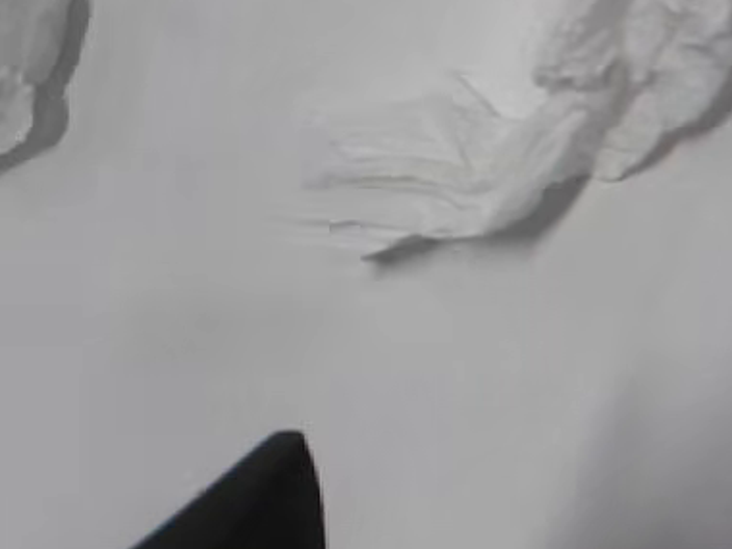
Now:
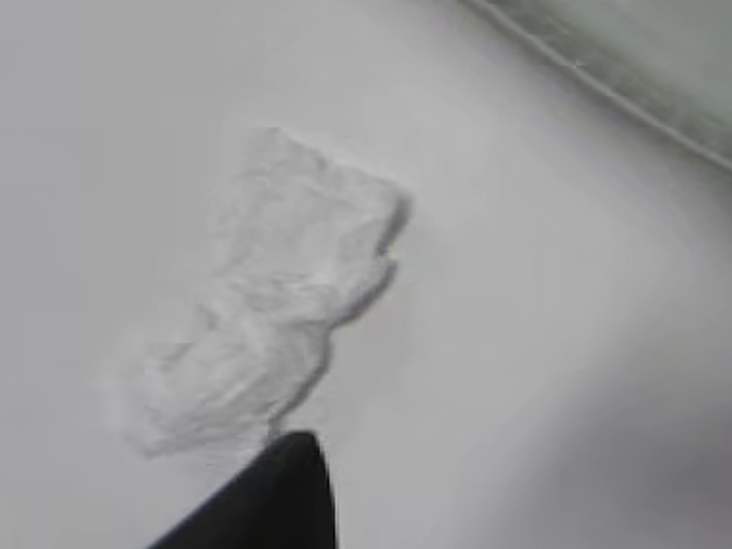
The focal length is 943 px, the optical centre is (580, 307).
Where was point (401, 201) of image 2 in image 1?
out of view
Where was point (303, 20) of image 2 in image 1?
out of view
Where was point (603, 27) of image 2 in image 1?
out of view
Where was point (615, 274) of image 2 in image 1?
out of view
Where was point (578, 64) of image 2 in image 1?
out of view
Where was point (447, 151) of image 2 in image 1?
out of view
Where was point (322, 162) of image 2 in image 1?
out of view
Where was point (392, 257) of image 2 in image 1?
out of view
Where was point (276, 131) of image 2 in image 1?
out of view
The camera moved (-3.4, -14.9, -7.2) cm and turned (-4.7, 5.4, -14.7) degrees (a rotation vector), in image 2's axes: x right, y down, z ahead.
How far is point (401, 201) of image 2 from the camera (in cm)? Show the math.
Same point in image 1: out of view, so can't triangulate
Estimated depth ~ 28.8 cm
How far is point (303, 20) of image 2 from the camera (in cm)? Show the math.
Same point in image 1: out of view, so can't triangulate
Estimated depth ~ 28.2 cm
